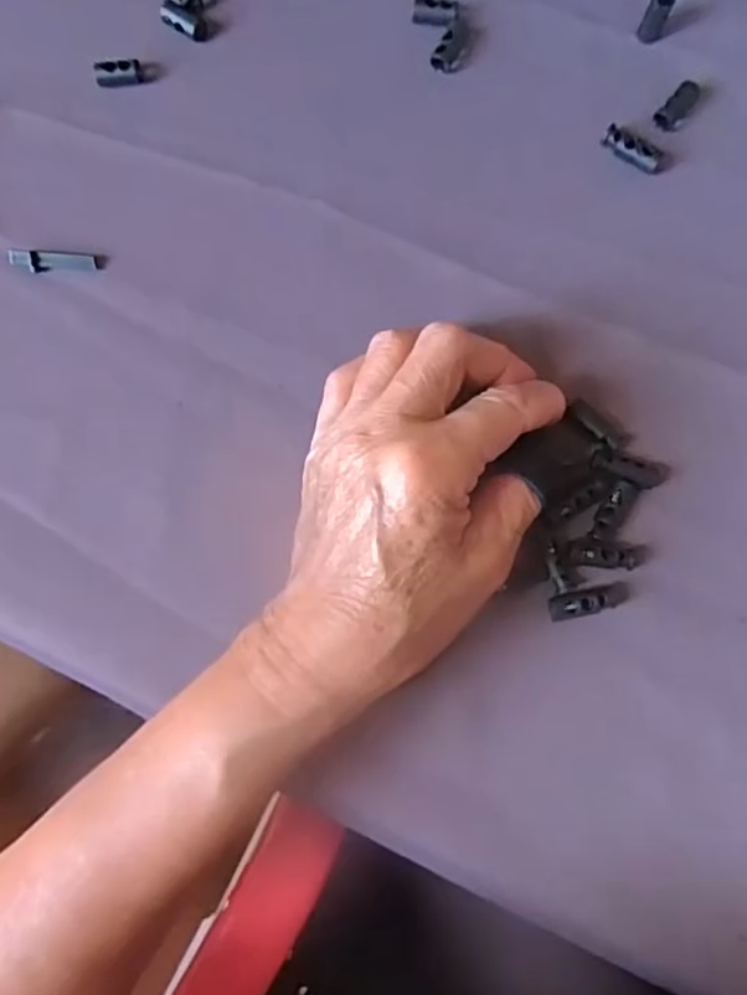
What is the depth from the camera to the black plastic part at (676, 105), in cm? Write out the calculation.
Edge pixels: (697, 83), (658, 127)
Real size parallel to the image plane ~ 2.4 cm
Size in pixels = sqrt((697 - 658)**2 + (127 - 83)**2) = 59 px
Focal length ~ 720 px
Depth = focal length * real size / size in pixels = 720 * 2.4 / 59 = 29.3 cm
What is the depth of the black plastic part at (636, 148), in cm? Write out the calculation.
Edge pixels: (604, 132), (663, 166)
Real size parallel to the image plane ~ 2.7 cm
Size in pixels = sqrt((663 - 604)**2 + (166 - 132)**2) = 68 px
Depth = focal length * real size / size in pixels = 720 * 2.7 / 68 = 28.6 cm
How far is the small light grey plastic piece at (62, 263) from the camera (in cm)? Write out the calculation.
Edge pixels: (7, 260), (105, 265)
Real size parallel to the image plane ~ 4.1 cm
Size in pixels = sqrt((105 - 7)**2 + (265 - 260)**2) = 98 px
Depth = focal length * real size / size in pixels = 720 * 4.1 / 98 = 30.1 cm
